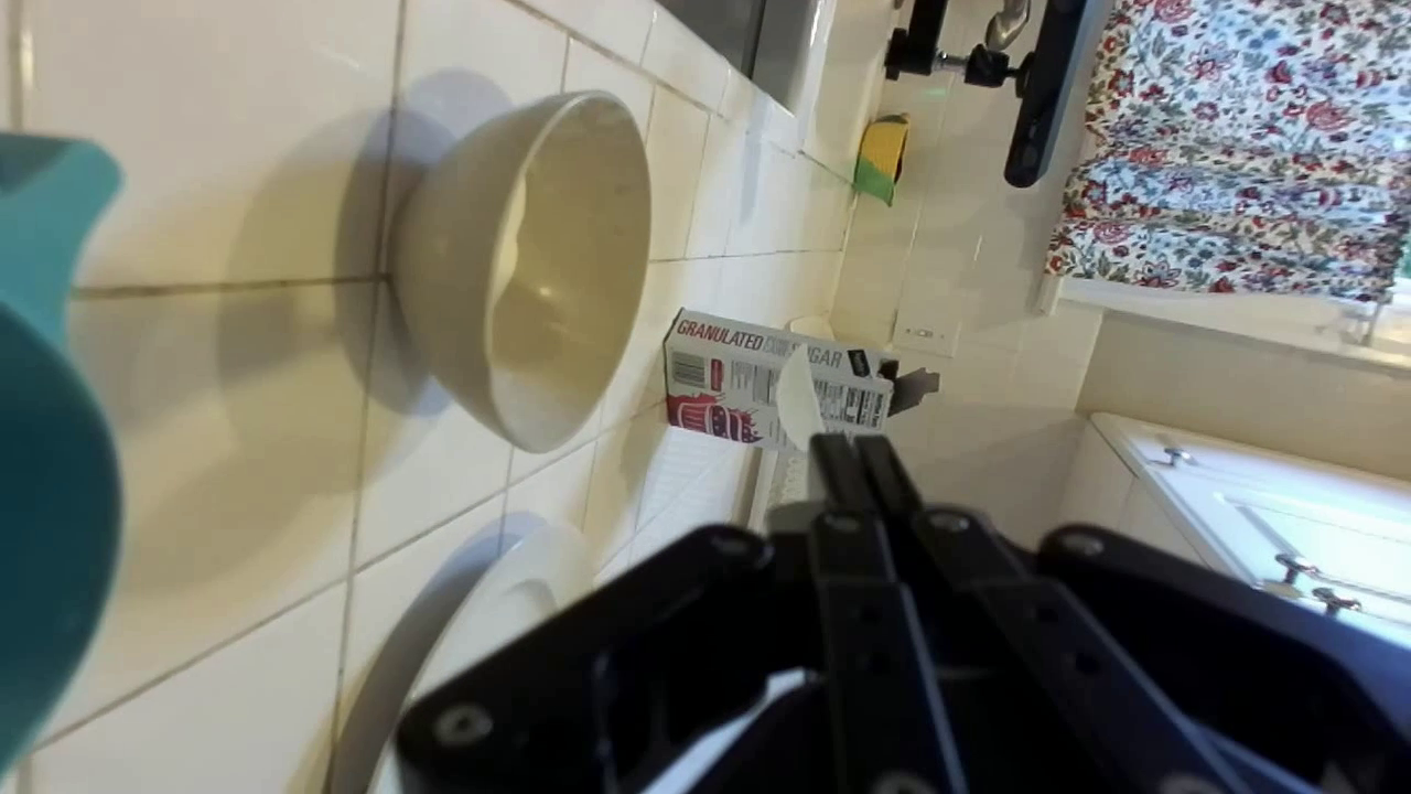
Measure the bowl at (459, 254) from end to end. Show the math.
Actual size ≈ 10.4 cm
Edges: (473, 415), (573, 92)
Size in the image = √((573 - 473)² + (415 - 92)²) = 338 px
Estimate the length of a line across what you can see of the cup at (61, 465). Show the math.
Actual size ≈ 8.6 cm
Edges: (61, 138), (61, 697)
Size in the image = 697 - 138 = 559 px
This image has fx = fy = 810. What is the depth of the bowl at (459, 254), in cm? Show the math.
Depth = focal length × actual size / size in the image = 810 × 10.4 / 338 = 24.9 cm
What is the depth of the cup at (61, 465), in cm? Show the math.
Depth = focal length × actual size / size in the image = 810 × 8.6 / 559 = 12.5 cm
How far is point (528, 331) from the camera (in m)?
0.32
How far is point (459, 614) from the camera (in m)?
0.34
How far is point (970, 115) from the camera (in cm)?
135.5
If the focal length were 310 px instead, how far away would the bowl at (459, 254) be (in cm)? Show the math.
Depth = focal length × actual size / size in the image = 310 × 10.4 / 338 = 9.5 cm
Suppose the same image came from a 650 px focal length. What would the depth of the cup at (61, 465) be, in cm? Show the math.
Depth = focal length × actual size / size in the image = 650 × 8.6 / 559 = 10.0 cm
